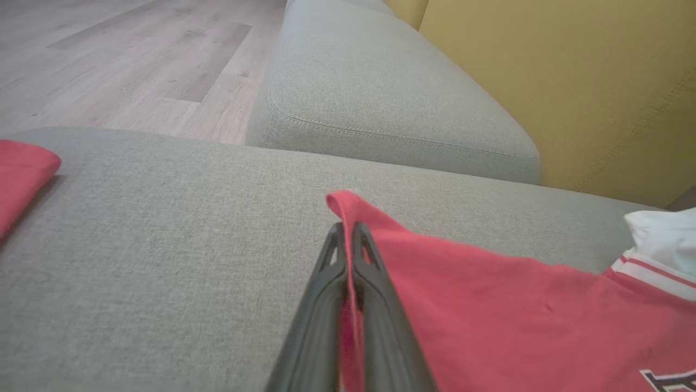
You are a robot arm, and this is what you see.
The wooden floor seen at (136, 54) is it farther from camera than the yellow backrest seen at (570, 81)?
Yes.

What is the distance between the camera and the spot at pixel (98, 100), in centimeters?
85.3 cm.

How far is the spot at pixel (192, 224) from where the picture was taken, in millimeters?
174 mm.

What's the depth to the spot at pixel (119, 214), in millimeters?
168 mm.

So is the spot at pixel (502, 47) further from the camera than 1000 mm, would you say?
No.

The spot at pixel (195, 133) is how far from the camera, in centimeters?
84.4 cm.

